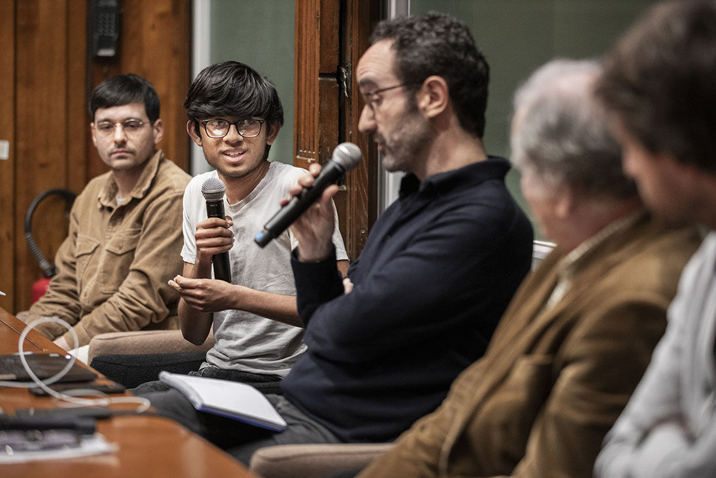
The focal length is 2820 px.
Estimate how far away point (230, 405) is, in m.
5.432
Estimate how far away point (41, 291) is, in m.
7.248
